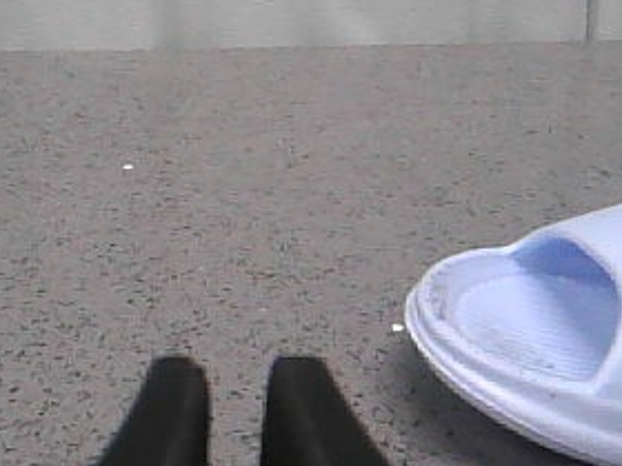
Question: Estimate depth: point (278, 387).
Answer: 10.6cm

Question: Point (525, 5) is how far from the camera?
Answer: 66.0cm

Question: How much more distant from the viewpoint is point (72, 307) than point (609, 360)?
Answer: 8.0cm

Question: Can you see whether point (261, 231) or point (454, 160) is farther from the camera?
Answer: point (454, 160)

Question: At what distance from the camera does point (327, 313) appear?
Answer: 35.3cm

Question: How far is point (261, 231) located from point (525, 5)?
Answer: 32.3cm

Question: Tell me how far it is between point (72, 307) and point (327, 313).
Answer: 8.2cm

